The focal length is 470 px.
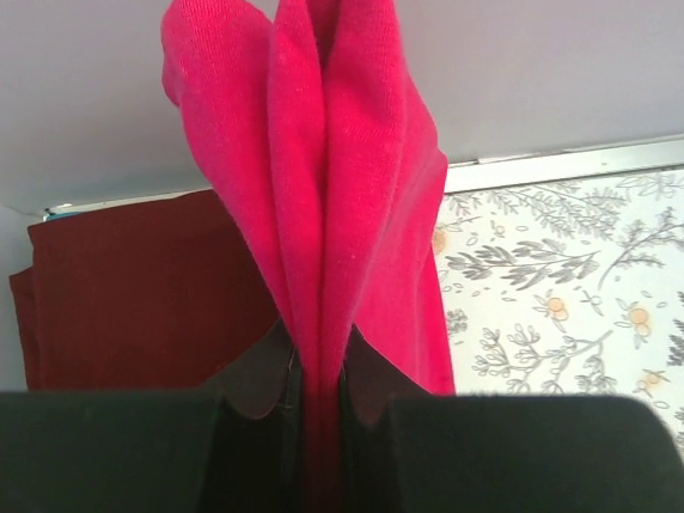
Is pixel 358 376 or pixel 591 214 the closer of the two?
pixel 358 376

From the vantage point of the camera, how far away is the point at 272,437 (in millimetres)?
62

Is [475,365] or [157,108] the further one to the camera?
[475,365]

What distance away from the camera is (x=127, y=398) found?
33 mm

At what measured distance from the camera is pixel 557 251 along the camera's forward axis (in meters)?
0.356

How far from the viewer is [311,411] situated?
9.1 centimetres

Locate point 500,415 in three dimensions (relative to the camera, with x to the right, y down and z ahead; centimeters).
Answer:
(1.1, 1.1, 3.3)

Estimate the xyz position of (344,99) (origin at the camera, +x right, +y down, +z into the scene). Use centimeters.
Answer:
(0.1, -3.9, 11.5)

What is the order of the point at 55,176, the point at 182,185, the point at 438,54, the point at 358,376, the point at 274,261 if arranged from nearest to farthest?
the point at 358,376
the point at 274,261
the point at 438,54
the point at 55,176
the point at 182,185

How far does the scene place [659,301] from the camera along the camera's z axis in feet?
1.130

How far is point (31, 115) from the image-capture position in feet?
0.793

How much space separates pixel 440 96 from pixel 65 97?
20.4 cm

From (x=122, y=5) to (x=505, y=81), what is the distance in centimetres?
20.0

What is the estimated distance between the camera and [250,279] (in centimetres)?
32.9

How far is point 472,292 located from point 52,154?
30.2 centimetres

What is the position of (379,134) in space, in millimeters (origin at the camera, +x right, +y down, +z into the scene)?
(9, -29, 112)

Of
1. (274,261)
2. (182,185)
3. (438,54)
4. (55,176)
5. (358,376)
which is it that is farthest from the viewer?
(182,185)

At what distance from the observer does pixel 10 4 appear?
0.171 metres

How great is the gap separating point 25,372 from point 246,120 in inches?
13.44

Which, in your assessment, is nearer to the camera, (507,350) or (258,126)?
(258,126)

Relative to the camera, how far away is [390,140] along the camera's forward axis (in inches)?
4.42

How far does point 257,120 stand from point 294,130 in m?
0.012

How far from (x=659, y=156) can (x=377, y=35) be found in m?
0.351
